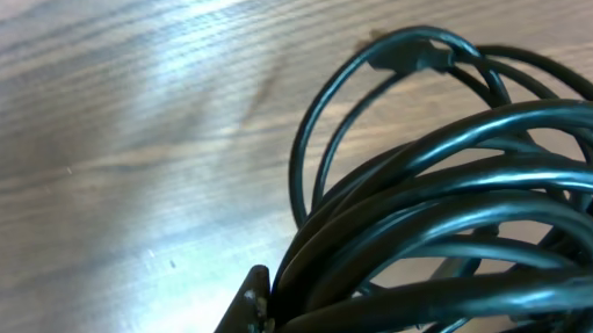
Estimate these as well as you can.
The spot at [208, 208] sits 30.8 cm from the camera.
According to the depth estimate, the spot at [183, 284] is 31.6 cm from the camera.
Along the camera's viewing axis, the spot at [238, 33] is 28.4 cm out.
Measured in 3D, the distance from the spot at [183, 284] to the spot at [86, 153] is 13.1 cm.
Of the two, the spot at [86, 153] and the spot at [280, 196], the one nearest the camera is the spot at [86, 153].
